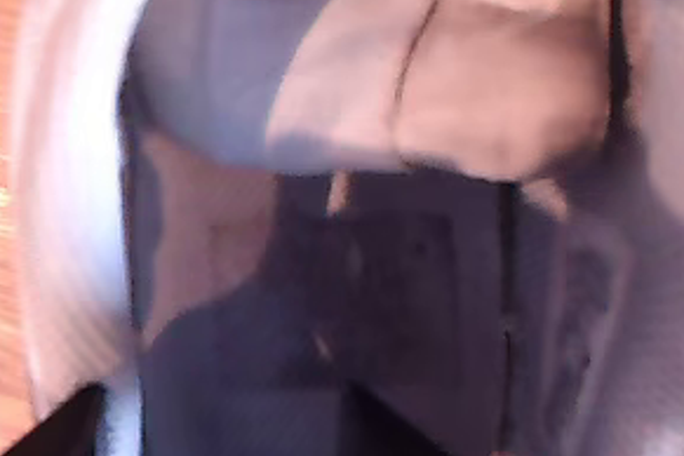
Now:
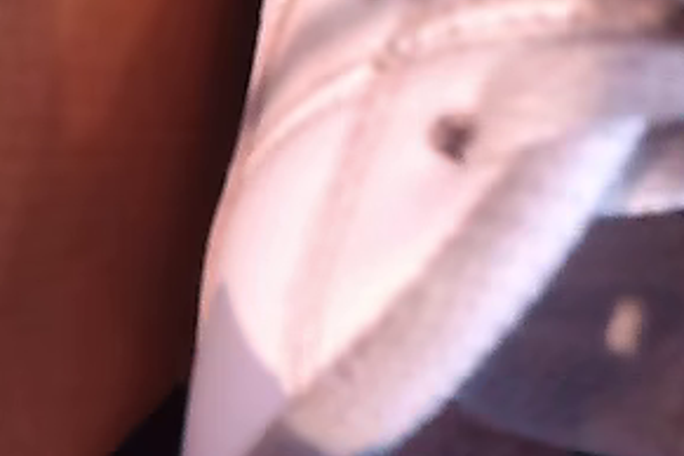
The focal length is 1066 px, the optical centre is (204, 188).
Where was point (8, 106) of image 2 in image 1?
out of view
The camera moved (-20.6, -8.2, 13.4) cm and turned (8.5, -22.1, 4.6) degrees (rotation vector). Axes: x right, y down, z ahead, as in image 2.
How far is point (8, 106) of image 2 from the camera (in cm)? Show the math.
Same point in image 1: out of view, so can't triangulate
Estimated depth ≈ 12.2 cm
